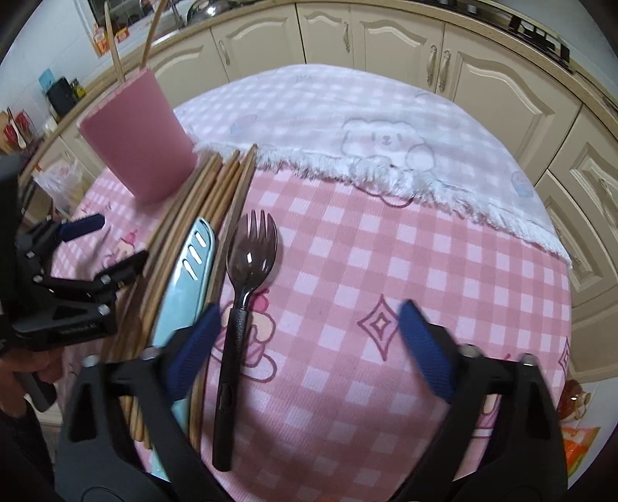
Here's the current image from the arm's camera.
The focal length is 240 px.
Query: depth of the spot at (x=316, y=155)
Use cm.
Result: 17.6 cm.
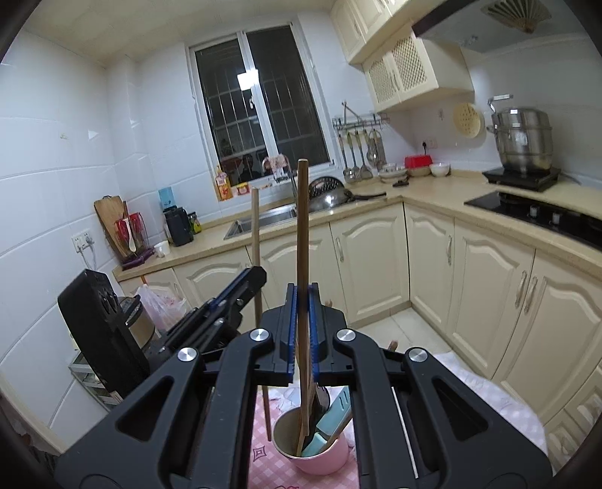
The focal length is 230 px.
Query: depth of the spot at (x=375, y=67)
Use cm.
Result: 128.6 cm.
